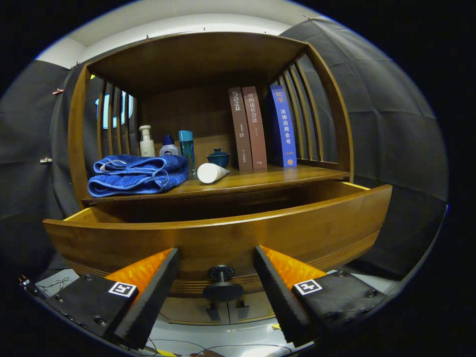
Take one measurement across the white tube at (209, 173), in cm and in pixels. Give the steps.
True size ≈ 4.4 cm
Edges: (197, 168), (221, 178)
Apparent size = √((221 − 197)² + (178 − 168)²) = 26 px
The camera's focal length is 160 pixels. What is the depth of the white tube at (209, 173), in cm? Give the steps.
Depth = focal length × true size ÷ apparent size = 160 × 4.4 ÷ 26 = 27.1 cm
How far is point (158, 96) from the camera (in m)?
0.516
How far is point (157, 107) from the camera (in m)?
0.527
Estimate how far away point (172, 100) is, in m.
0.522
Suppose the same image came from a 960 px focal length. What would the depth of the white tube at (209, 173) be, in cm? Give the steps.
Depth = focal length × true size ÷ apparent size = 960 × 4.4 ÷ 26 = 162.5 cm
